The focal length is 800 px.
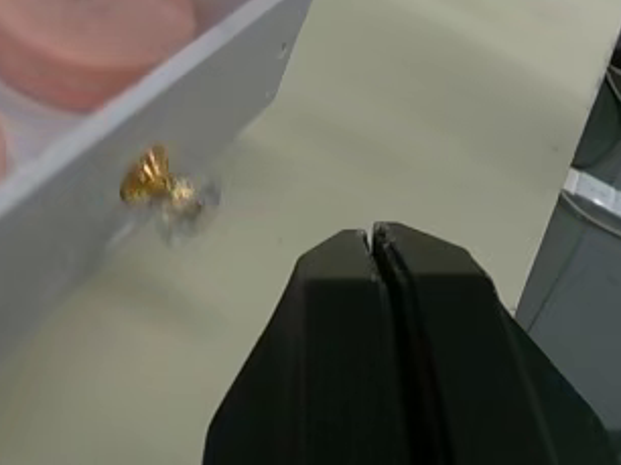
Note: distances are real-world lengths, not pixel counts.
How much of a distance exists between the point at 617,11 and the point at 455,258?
474 millimetres

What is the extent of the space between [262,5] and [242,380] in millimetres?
141

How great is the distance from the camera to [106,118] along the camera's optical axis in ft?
0.509

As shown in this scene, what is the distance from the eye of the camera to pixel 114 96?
19.6cm

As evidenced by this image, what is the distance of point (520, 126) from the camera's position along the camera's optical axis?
1.254 ft

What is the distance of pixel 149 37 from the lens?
20.1cm

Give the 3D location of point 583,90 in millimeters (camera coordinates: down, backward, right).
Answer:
(-75, -420, 144)

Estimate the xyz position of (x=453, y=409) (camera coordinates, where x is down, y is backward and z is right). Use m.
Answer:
(0.014, -0.063, 0.011)

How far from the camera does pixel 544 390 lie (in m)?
0.068

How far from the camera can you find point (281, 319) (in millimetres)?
75

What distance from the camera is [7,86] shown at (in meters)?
0.198

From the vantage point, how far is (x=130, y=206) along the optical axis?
7.31 inches

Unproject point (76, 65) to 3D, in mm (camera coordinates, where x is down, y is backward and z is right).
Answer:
(-40, -190, -57)

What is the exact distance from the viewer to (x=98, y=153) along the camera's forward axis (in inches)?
6.02
